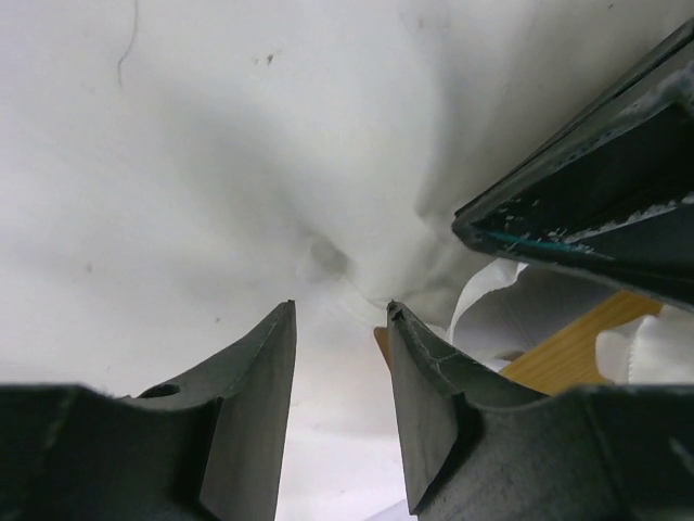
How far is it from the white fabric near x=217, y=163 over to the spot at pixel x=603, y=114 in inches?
3.9

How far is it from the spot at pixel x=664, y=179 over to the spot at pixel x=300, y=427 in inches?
10.0

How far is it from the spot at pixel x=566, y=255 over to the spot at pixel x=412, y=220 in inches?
2.3

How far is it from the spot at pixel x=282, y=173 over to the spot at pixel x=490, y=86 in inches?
2.8

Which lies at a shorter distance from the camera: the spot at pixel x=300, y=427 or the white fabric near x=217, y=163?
white fabric near x=217, y=163

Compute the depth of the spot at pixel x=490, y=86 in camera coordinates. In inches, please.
5.2

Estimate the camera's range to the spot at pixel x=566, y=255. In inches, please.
5.0

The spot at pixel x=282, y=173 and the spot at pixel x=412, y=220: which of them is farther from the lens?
spot at pixel x=412, y=220

